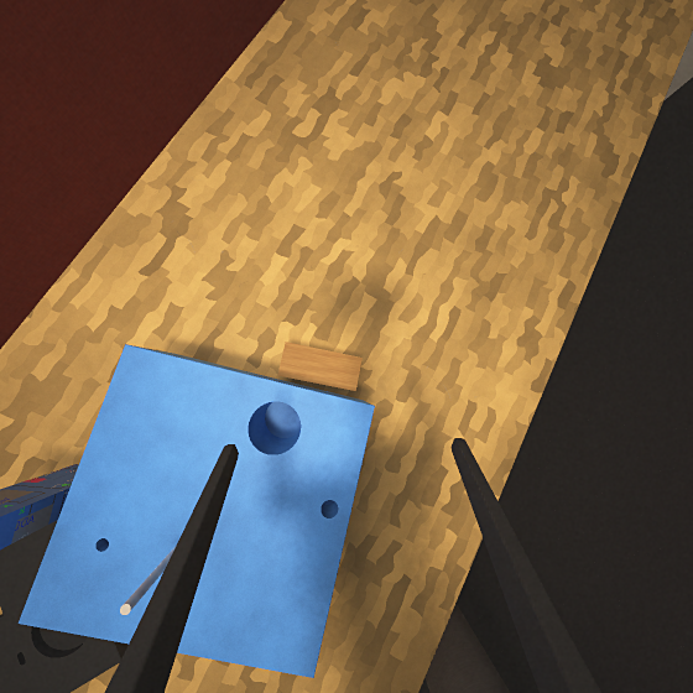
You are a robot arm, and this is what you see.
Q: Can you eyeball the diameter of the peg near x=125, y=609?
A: 0.5 cm
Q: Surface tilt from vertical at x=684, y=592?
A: 0 degrees
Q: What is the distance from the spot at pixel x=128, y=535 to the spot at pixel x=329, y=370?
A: 19.1 cm
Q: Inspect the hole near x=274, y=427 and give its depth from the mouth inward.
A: 6.1 cm
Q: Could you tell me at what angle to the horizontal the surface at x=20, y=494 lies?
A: 90 degrees
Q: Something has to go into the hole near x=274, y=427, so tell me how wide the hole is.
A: 4.1 cm
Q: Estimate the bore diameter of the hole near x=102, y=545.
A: 0.9 cm
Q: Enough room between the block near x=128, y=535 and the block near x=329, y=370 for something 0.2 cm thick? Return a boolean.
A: True
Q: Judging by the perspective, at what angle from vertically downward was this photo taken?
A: 9 degrees
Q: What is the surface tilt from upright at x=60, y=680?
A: 90 degrees
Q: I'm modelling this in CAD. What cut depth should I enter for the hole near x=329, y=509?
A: 2.2 cm
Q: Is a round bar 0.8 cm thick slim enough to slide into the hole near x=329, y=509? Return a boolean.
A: True
